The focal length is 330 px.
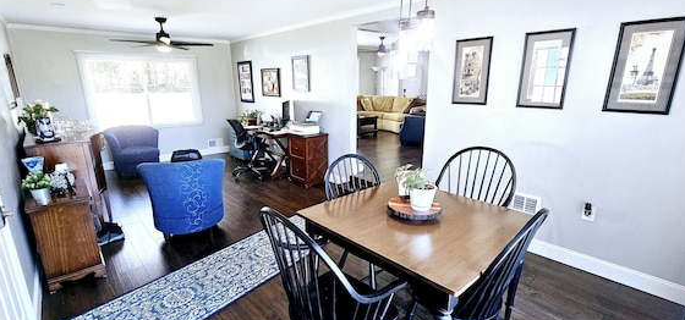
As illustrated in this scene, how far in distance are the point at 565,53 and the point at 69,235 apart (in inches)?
154

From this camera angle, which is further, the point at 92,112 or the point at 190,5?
the point at 92,112

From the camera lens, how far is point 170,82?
6.13 metres

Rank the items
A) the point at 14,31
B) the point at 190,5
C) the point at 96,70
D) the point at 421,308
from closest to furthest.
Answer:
1. the point at 421,308
2. the point at 190,5
3. the point at 14,31
4. the point at 96,70

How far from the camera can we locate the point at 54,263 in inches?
90.3

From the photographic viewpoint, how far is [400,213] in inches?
72.8

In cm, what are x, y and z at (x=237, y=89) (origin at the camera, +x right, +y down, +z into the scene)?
(-219, -146, 676)

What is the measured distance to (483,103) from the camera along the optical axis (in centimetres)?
303

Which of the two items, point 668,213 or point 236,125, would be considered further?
point 236,125

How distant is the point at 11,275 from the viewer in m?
1.63

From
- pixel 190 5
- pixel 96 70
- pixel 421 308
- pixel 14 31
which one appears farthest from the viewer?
pixel 96 70

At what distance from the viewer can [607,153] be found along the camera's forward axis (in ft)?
8.12

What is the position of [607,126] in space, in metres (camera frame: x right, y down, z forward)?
(1.90, -0.24, 2.44)

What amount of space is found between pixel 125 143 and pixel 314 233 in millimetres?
4900

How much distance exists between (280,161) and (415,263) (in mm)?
3957

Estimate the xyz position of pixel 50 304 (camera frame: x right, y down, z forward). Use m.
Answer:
(-2.03, 1.01, 2.18)

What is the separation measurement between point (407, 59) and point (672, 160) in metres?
1.92

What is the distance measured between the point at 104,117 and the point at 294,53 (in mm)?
3503

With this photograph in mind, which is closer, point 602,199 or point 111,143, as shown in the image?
point 602,199

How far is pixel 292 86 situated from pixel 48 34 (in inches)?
145

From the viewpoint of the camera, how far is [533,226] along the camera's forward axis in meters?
1.37

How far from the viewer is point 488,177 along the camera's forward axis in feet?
10.2

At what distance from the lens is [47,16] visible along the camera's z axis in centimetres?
395
